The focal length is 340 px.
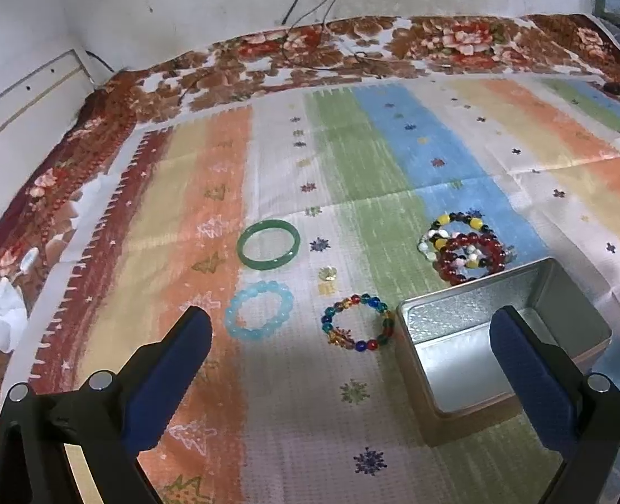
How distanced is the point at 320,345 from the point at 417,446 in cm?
12.2

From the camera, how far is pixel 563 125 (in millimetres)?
507

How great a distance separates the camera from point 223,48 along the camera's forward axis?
0.99m

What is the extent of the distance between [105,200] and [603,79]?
4.546ft

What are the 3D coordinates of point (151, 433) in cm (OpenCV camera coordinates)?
(-4.1, 4.7, 7.2)

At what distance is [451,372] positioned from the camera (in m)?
0.25

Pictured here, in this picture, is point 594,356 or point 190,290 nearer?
point 594,356

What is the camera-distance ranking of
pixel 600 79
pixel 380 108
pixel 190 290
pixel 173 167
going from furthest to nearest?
pixel 600 79, pixel 380 108, pixel 173 167, pixel 190 290

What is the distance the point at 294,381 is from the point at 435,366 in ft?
0.38

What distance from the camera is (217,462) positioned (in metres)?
0.22

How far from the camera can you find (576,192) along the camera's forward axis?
1.228 feet

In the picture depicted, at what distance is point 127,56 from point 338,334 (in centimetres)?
128.3

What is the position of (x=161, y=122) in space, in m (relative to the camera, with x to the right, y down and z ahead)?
(-0.374, -0.306, 0.746)

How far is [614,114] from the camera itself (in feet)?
1.73

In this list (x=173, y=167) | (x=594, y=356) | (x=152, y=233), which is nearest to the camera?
(x=594, y=356)

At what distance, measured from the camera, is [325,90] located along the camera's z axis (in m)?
0.71

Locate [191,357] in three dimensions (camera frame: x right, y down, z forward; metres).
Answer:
(-0.038, 0.034, 0.101)

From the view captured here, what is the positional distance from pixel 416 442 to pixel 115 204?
1.822ft

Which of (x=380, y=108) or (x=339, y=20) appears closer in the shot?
(x=380, y=108)

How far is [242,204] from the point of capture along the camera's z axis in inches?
18.17

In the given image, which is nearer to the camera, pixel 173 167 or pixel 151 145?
pixel 173 167

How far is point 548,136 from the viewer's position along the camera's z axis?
1.585ft

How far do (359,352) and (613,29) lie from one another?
155.6 centimetres
